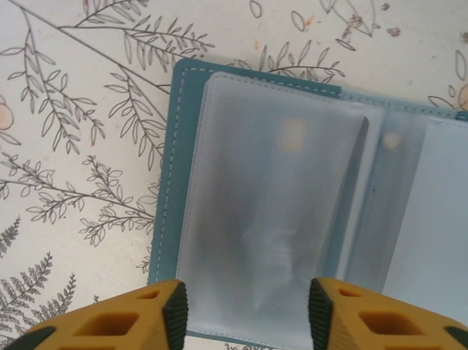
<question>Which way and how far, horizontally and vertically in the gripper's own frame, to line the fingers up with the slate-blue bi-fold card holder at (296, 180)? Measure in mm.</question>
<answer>It's 17 millimetres to the right and 24 millimetres up in the gripper's frame.</answer>
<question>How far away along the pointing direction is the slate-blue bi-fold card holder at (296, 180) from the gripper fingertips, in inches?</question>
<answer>I'd say 1.2 inches.</answer>
